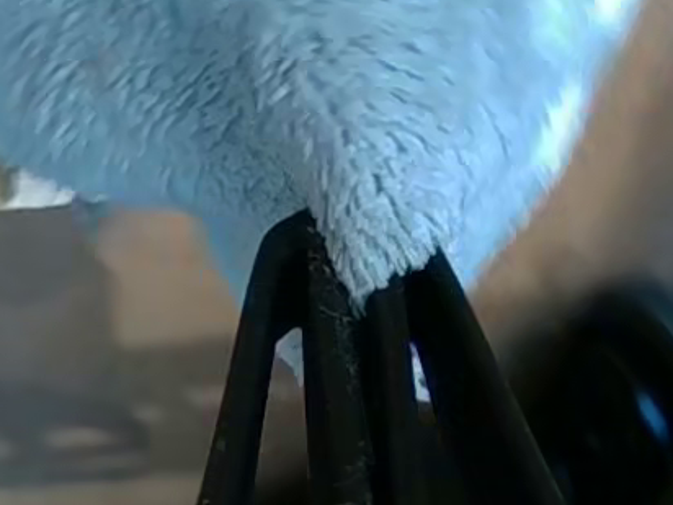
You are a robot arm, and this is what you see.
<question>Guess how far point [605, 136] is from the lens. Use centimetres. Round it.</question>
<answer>49cm</answer>
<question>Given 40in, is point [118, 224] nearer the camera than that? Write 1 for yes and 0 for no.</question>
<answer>1</answer>
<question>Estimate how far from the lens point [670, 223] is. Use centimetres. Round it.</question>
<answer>55cm</answer>
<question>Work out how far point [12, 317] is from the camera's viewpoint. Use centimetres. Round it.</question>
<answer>47cm</answer>
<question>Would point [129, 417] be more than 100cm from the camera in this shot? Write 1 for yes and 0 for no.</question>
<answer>0</answer>
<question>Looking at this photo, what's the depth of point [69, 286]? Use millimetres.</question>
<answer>464mm</answer>
